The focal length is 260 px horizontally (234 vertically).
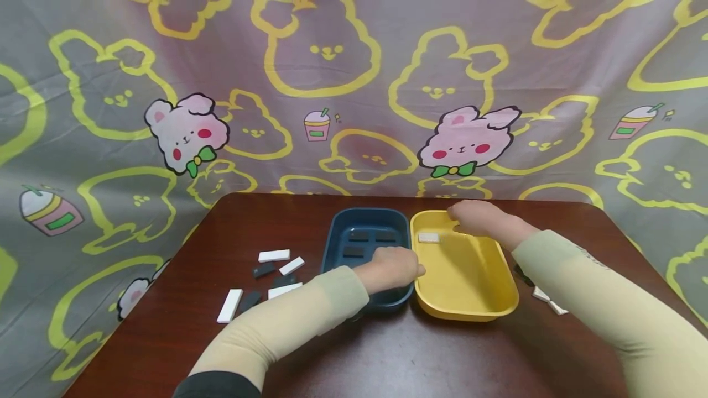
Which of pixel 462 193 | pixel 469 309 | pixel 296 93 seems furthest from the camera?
pixel 462 193

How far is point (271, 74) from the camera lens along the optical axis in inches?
18.35

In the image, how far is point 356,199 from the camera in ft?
2.450

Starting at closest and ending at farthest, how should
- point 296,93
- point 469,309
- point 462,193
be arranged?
point 469,309
point 296,93
point 462,193

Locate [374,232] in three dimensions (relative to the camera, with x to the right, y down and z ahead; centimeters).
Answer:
(4.7, 8.7, 60.6)

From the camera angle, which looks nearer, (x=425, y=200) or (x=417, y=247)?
(x=417, y=247)

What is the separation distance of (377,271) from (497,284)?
10.52 inches

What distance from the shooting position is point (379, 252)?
0.438 meters

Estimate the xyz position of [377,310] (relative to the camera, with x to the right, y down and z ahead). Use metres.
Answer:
(0.041, 0.224, 0.471)

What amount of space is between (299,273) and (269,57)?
44.8 centimetres

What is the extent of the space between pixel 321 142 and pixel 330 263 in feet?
0.970

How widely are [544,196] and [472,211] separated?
0.354 metres

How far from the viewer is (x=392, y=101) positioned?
481 millimetres

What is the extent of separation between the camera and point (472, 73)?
44.6 cm

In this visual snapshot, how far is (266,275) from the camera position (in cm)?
54.2

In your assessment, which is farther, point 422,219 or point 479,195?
point 479,195

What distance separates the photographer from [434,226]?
0.586 meters

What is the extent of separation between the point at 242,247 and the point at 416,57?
57.0 centimetres

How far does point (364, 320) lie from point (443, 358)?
5.40 inches

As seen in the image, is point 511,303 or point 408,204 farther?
point 408,204

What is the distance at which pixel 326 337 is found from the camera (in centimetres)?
44.2

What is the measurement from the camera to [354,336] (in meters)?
0.437

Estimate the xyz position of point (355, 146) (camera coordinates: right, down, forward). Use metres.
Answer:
(0.003, -0.133, 0.593)
